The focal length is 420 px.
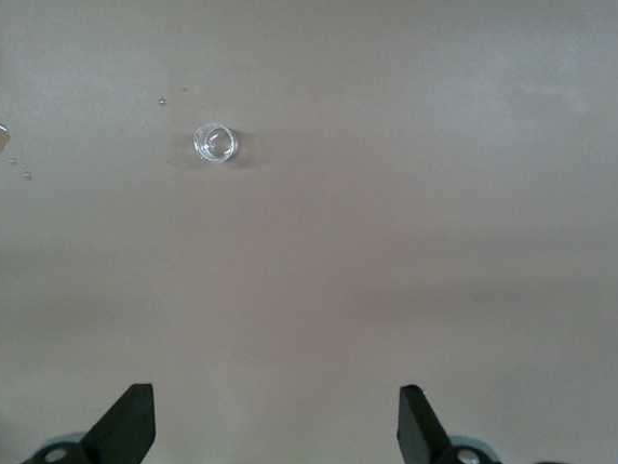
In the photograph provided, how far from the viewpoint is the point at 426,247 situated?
24.55 inches

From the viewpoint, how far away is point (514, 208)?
0.617 meters

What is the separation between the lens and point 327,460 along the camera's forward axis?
0.694m

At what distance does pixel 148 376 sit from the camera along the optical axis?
646mm

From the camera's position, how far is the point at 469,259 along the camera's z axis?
0.631 m

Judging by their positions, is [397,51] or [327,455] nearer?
[397,51]

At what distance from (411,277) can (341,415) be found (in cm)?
25.8

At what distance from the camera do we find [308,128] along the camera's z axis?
0.579m

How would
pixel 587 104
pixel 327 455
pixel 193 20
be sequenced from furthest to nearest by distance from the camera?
pixel 327 455 → pixel 587 104 → pixel 193 20

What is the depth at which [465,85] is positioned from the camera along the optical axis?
0.578 m

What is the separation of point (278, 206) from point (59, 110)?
318mm

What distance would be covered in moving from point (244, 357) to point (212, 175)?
28.3cm

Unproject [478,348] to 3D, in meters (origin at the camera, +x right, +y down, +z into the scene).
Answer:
(0.271, 0.187, 0.663)

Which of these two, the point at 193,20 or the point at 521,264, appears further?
the point at 521,264

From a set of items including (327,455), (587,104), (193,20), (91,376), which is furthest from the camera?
(327,455)

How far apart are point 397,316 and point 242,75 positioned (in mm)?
416

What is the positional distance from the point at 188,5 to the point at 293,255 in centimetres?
35.9

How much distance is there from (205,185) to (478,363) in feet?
1.670

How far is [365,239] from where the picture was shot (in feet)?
2.024

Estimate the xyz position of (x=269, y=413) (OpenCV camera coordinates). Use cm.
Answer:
(-6.4, 29.6, 67.1)

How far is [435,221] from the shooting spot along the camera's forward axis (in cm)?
61.6

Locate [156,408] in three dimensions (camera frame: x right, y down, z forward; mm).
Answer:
(-245, 283, 659)

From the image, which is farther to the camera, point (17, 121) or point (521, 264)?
point (521, 264)
